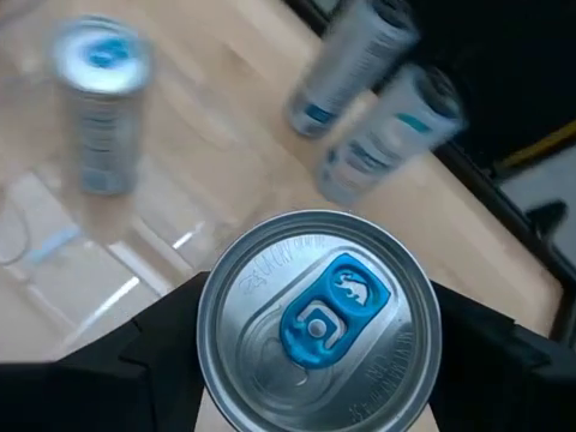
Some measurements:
Input: Can you tell me whether point [135, 231] or the blue-tabbed can at pixel [317, 323] is closer to the camera?
Output: The blue-tabbed can at pixel [317, 323].
Input: How far into the scene is point [183, 195], counting from the camera?
Output: About 34.3 cm.
Input: Can you tell if point [165, 124] is closer to the camera than point [390, 388]?
Output: No.
Input: Say the depth of point [415, 287].
Output: About 8.7 cm.
Input: Give me the depth of point [429, 381].
Output: About 7.8 cm.
Input: What's the distance between point [257, 345] and the blue-tabbed can at pixel [317, 323]?
Output: About 1.4 cm.
Input: Could you work out the distance between point [390, 388] and point [183, 195]?
Output: About 29.2 cm.
Input: In this picture, how far from the camera is point [257, 345]?
Output: About 8.5 cm.
